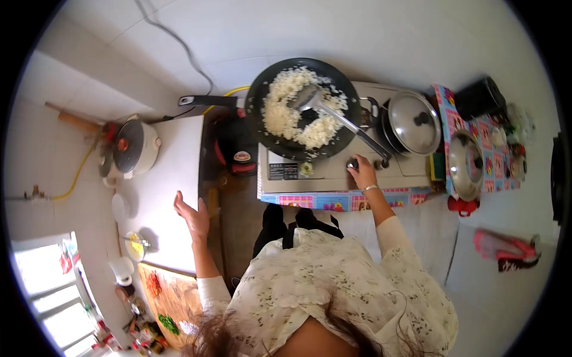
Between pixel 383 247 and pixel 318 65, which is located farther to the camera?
pixel 318 65

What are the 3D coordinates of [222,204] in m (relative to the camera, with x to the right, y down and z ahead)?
(-0.440, 0.181, 1.238)

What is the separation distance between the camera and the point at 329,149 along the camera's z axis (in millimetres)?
527

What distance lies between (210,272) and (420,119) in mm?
781

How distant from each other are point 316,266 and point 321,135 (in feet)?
1.236

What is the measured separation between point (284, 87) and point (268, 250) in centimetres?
48.1

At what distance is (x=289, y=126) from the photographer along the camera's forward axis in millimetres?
547

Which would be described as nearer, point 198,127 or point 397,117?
point 397,117

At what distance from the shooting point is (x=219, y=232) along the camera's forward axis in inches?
46.43

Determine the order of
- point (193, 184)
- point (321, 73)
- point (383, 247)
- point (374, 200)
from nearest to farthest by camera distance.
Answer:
point (383, 247), point (374, 200), point (321, 73), point (193, 184)

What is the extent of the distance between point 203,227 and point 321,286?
0.319 metres

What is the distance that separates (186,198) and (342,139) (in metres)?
0.606

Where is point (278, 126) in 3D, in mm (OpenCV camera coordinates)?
(-20, -156, 538)

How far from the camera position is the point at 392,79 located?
0.667m

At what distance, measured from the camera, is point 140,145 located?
548 mm

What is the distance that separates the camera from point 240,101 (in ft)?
1.579

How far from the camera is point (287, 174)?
62.4 centimetres

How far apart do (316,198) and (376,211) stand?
0.308 metres

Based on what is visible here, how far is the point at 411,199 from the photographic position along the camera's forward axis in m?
0.698

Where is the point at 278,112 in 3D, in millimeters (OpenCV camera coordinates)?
(-20, -199, 533)

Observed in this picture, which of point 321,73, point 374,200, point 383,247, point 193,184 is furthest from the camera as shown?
point 193,184

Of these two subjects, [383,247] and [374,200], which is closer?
[383,247]

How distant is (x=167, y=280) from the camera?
2.033ft
